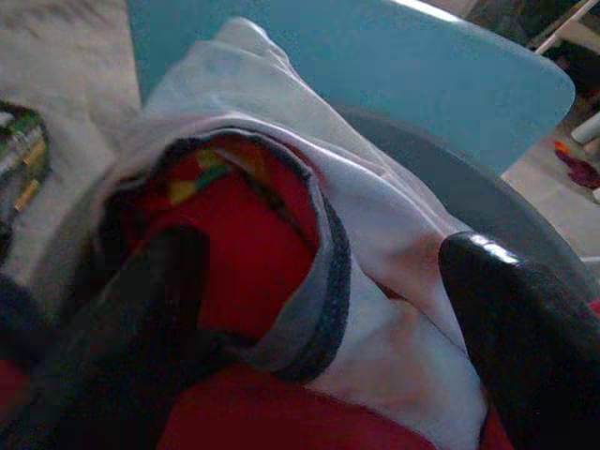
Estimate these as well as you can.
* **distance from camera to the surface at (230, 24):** 17.1 cm
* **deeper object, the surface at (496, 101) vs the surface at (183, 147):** the surface at (496, 101)
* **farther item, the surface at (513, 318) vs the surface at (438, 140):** the surface at (438, 140)
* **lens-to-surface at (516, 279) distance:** 7.0 cm
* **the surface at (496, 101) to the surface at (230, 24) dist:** 26.7 cm
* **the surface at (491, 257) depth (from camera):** 7.9 cm
